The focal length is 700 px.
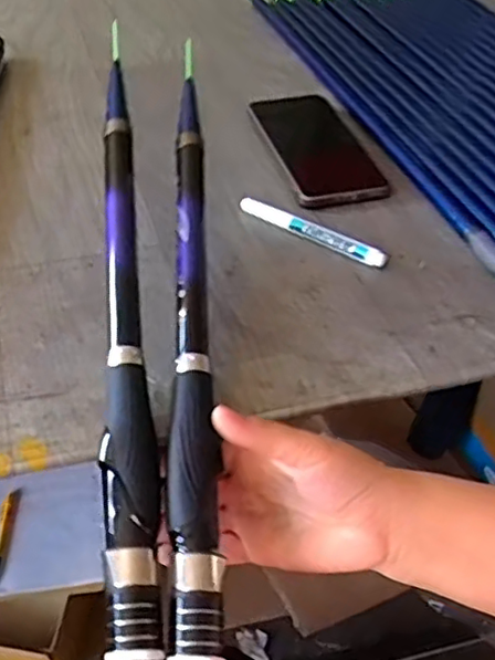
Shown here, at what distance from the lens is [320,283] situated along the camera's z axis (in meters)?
0.50

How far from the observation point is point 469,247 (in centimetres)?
53.0

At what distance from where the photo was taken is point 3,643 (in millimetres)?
792

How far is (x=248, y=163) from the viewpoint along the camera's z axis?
628mm

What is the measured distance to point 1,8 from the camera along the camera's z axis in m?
0.84

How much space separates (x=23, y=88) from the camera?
27.77 inches

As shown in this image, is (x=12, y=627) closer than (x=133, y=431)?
No

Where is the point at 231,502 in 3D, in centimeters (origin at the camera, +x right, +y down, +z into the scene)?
(-1.0, 10.0, 39.3)

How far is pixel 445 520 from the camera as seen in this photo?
0.37 metres

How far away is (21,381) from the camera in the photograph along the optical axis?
16.22 inches

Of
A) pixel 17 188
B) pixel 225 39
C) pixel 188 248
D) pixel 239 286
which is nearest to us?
pixel 188 248

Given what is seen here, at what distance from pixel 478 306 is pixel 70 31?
1.931 ft

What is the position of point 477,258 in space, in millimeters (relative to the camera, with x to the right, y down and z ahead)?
(161, -48, 519)

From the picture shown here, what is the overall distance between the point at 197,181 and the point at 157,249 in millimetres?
78

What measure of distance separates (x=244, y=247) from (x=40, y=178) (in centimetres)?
19.2

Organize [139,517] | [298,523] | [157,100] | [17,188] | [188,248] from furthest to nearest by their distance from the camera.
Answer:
[157,100], [17,188], [188,248], [298,523], [139,517]

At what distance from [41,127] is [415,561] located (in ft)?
1.66

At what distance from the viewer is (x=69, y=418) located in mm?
393

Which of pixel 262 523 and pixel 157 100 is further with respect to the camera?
pixel 157 100

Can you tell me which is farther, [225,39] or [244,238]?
[225,39]

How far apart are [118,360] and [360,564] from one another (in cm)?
17.3

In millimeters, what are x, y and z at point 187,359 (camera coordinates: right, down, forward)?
(-35, 18, 391)

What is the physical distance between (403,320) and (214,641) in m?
0.25
